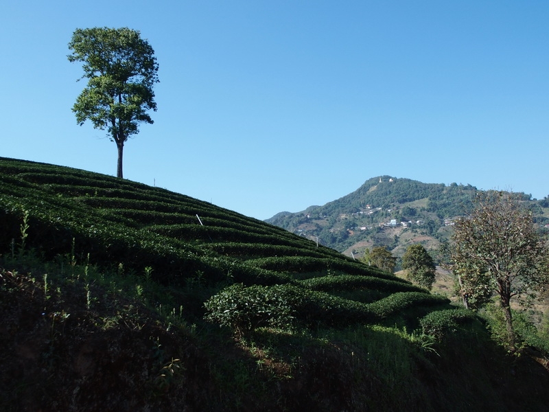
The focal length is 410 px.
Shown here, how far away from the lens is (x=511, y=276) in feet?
62.8

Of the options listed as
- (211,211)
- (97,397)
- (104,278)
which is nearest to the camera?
(97,397)

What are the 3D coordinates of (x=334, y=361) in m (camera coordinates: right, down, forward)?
(1.38, 3.56, 9.40)

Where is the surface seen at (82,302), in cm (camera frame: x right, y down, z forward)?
(-326, 164, 697)

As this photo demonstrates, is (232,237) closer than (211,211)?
Yes

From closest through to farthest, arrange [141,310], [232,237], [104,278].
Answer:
[141,310] → [104,278] → [232,237]

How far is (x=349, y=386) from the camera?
30.2 ft

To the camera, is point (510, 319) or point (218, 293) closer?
point (218, 293)

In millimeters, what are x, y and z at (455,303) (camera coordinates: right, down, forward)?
(15147, 8191, 34375)

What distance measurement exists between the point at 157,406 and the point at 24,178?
24172 mm

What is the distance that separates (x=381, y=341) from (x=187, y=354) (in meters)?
7.46

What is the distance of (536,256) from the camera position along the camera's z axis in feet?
61.1

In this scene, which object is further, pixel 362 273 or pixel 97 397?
pixel 362 273

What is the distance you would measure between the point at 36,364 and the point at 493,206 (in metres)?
19.6

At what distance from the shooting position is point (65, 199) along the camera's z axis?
21359 millimetres

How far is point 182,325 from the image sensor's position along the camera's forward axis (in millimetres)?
8023

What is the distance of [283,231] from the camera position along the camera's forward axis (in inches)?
1572

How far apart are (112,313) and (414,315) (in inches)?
690

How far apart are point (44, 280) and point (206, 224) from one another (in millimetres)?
20357

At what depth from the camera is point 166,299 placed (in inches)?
404

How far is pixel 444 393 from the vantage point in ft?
44.4

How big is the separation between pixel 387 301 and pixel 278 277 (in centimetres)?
677

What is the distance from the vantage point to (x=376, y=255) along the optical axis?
6900 cm
